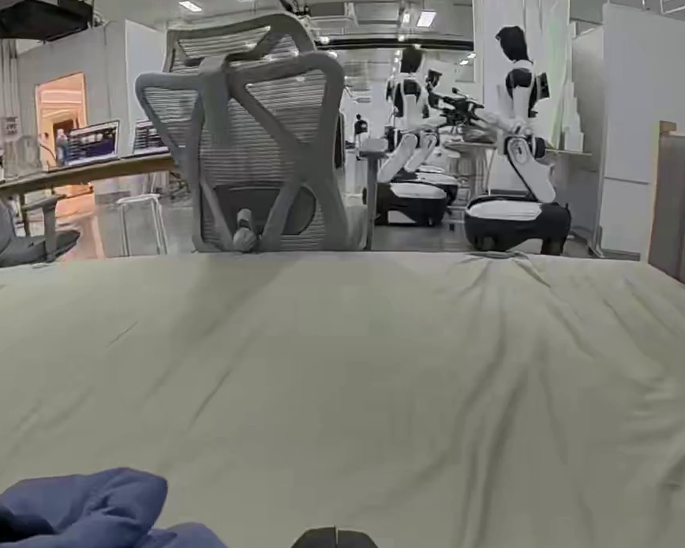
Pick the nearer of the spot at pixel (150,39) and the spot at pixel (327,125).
The spot at pixel (327,125).

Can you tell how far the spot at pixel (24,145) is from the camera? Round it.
192 cm.

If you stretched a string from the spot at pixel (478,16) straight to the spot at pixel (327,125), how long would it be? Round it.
548 cm.

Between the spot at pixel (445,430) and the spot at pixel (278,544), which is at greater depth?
The spot at pixel (445,430).

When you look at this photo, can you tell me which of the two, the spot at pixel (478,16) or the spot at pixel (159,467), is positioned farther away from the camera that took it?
The spot at pixel (478,16).

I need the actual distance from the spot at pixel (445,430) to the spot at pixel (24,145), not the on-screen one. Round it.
247 cm.

